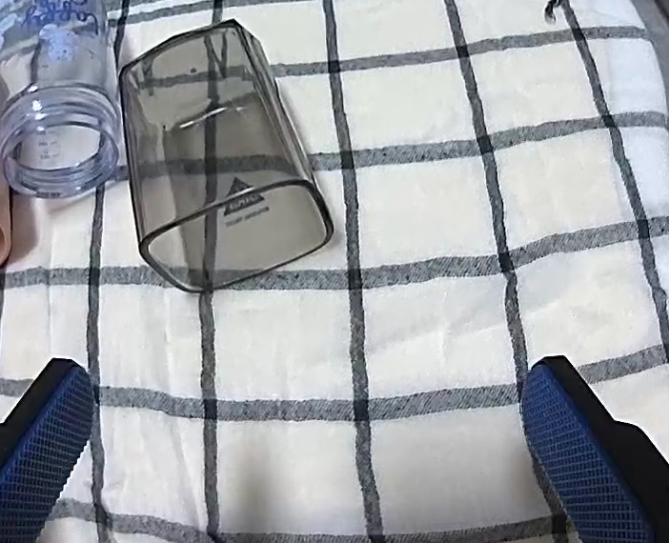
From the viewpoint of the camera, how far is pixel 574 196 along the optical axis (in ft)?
0.755

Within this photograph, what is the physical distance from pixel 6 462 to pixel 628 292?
0.700ft

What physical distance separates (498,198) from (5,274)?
0.773ft

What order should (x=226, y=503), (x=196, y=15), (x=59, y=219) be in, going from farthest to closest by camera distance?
(x=196, y=15), (x=59, y=219), (x=226, y=503)

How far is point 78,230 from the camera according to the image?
0.264m

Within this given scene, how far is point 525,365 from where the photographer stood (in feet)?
0.687

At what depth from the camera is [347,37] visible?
0.281m

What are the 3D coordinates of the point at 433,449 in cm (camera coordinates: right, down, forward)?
(3.6, 6.4, 20.4)

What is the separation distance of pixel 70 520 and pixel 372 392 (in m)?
0.135

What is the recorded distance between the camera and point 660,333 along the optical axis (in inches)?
7.98

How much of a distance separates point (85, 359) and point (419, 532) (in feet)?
0.506

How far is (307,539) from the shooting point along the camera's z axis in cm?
19.8

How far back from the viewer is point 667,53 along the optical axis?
800 millimetres

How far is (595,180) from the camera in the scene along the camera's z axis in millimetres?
231

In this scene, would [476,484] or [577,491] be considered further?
[476,484]

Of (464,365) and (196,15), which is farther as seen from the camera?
(196,15)

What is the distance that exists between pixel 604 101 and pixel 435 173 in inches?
3.54

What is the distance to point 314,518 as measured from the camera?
0.201 meters

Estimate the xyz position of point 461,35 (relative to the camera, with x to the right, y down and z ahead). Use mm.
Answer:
(64, -116, 270)

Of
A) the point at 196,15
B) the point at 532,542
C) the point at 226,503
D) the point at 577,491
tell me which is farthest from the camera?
the point at 196,15

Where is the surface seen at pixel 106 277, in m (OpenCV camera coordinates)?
(-0.103, 0.004, 0.252)

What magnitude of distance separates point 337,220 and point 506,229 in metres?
0.070

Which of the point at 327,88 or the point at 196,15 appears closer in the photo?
the point at 327,88
